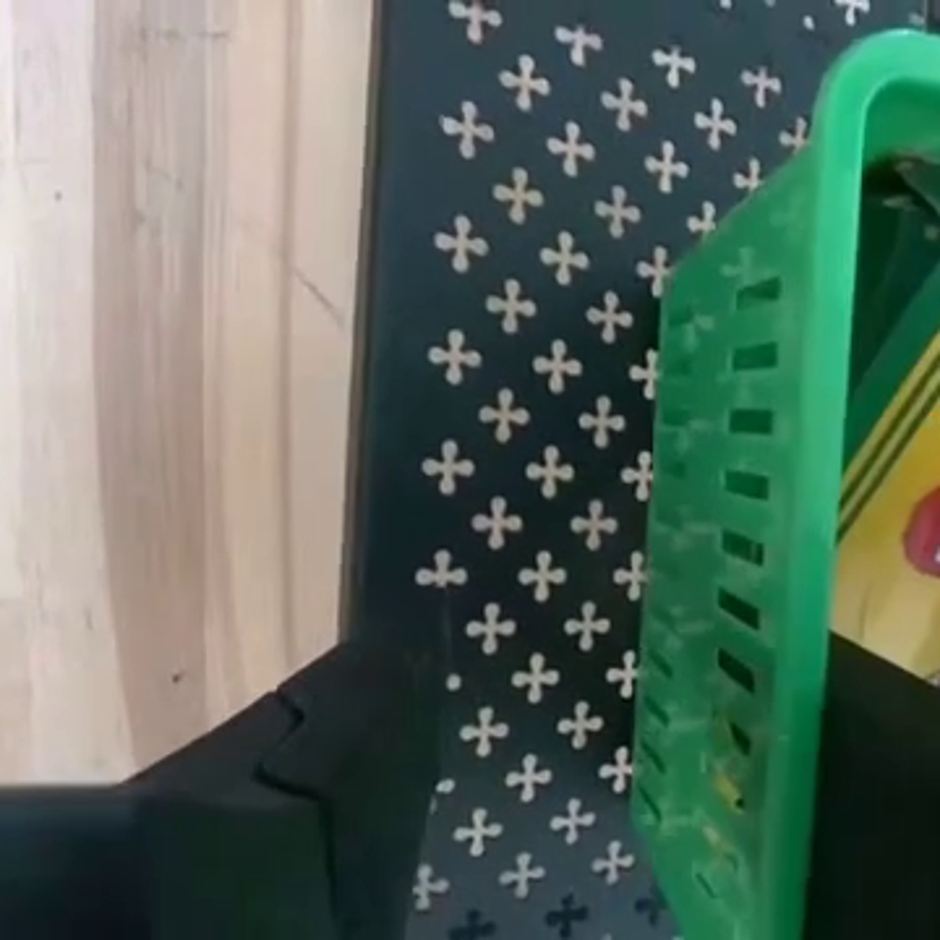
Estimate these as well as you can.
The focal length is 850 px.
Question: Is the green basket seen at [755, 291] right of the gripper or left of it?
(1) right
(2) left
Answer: 1

